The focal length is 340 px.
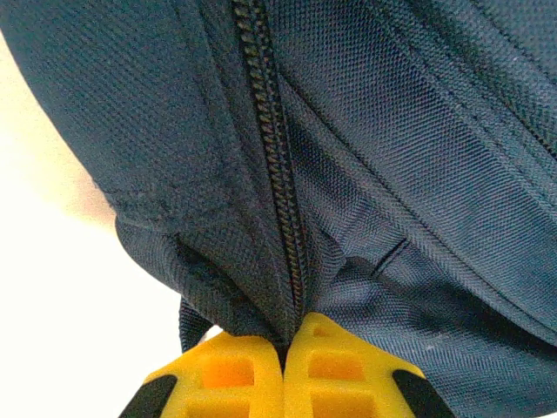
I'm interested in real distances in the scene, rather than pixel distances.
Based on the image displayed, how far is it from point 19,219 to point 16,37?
2.31 inches

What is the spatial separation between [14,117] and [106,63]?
5.2 cm

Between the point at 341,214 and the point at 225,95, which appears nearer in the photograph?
the point at 225,95

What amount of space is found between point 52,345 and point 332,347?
0.314ft

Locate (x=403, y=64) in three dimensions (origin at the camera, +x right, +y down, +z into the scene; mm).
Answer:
(28, -32, 76)

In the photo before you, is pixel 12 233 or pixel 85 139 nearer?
pixel 85 139

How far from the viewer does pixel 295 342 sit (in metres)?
0.075

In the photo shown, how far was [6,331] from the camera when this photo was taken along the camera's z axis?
106 mm

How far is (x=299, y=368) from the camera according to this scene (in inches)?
2.55

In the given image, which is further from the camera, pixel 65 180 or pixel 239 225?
pixel 65 180

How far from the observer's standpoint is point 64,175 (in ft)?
0.325

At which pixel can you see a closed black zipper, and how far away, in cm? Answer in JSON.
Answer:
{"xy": [274, 174], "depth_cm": 7.2}

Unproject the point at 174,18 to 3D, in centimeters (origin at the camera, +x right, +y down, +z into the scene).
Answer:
(-1.8, -3.3, 5.8)

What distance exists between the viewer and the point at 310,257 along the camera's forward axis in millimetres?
88

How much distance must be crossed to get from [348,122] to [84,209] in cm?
8.1

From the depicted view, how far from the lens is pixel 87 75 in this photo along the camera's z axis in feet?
0.199

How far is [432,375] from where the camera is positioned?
116 millimetres

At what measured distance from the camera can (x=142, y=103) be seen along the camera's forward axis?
2.45 inches
